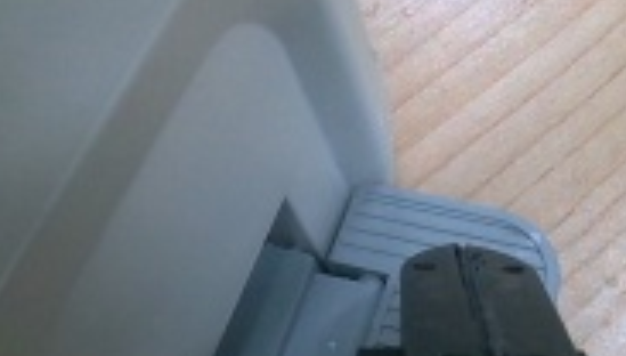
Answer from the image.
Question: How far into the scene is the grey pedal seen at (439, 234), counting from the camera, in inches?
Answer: ~4.4 inches

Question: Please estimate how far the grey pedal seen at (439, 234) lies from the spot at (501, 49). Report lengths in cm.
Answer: ~6.2 centimeters

